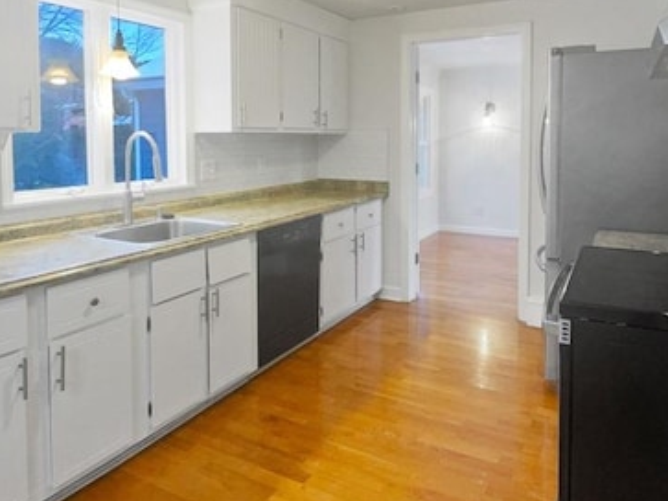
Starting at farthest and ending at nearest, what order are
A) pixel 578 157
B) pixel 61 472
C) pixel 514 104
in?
1. pixel 514 104
2. pixel 578 157
3. pixel 61 472

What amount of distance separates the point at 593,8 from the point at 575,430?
3.52 meters

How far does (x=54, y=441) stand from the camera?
6.96ft

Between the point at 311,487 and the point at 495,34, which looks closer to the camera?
the point at 311,487

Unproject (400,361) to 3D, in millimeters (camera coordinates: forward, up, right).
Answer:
(3815, -674, 395)

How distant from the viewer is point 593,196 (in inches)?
123

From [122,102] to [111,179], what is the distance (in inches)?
17.0

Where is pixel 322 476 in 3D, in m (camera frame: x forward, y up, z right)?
(2.49, -0.90, -0.05)

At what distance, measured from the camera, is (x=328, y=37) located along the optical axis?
473 cm

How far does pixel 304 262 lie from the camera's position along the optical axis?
3863 mm

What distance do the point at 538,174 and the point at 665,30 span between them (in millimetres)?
2814

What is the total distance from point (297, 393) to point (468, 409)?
880mm

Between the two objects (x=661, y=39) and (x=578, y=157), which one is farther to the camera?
(x=578, y=157)

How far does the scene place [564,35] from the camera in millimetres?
4364

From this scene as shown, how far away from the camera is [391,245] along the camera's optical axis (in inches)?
204

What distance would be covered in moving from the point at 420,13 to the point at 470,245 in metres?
3.83

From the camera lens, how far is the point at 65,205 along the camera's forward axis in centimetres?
296

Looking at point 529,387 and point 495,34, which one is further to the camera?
point 495,34

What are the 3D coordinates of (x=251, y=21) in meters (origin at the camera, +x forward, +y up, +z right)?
(3.85, 1.38, -0.51)

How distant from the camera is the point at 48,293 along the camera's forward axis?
81.9 inches

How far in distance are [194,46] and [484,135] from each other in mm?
5905

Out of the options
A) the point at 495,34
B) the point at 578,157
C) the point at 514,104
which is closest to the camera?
the point at 578,157

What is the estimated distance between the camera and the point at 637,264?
209 centimetres
